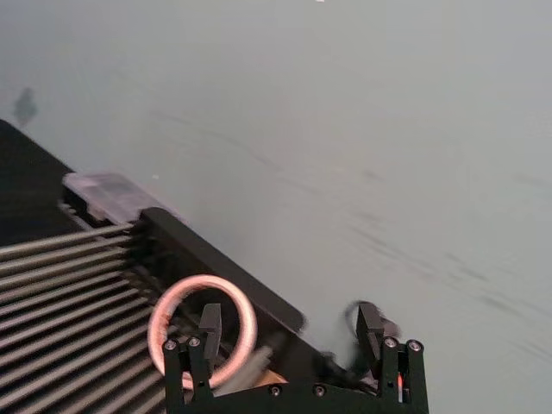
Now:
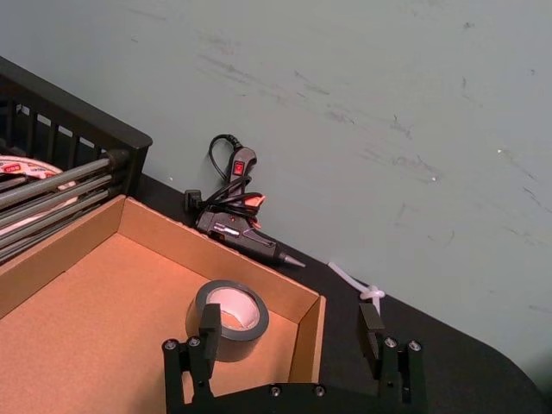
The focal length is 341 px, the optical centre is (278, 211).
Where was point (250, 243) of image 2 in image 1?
out of view
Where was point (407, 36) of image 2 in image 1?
out of view
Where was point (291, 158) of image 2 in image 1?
[438, 336]
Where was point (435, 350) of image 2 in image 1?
out of view
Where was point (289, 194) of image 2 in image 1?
[431, 372]
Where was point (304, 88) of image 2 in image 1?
[458, 270]
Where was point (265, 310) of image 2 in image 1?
out of view
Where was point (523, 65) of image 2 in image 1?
out of view
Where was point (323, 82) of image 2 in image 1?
[480, 267]
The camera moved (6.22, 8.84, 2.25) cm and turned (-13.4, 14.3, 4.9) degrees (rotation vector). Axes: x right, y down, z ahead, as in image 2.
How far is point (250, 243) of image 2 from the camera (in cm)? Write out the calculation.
Match in image 1: out of view, so can't triangulate
Depth by eye ~ 35.4 cm
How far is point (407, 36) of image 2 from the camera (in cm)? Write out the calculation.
Match in image 1: out of view, so can't triangulate
Depth by eye ~ 30.6 cm
